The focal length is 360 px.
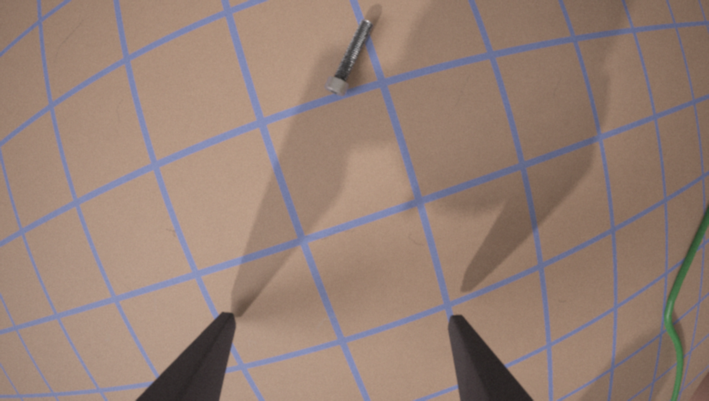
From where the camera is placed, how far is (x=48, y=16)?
8.4 centimetres

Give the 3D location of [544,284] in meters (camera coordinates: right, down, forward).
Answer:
(0.068, 0.030, 0.113)

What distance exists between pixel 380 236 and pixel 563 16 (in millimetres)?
100

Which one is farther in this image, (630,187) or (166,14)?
(630,187)

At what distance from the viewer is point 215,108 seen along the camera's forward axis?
0.096 m

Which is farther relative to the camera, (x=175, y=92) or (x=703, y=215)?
(x=703, y=215)

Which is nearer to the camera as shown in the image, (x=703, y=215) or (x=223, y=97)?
(x=223, y=97)

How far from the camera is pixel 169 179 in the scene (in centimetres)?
9.8

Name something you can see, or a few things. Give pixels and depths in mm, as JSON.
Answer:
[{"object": "bolt", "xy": [349, 59], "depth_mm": 92}]

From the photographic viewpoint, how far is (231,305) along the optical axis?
10.6cm

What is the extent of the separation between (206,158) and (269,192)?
2.2 cm

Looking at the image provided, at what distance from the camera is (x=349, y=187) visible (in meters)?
0.102

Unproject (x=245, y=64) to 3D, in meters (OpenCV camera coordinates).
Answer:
(-0.032, -0.039, 0.095)

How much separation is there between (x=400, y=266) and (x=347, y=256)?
17 millimetres

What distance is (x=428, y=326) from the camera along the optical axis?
0.365ft

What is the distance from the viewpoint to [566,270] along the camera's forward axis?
112mm

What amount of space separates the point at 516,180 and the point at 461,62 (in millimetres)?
41

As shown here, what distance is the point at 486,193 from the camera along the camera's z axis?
0.106 m
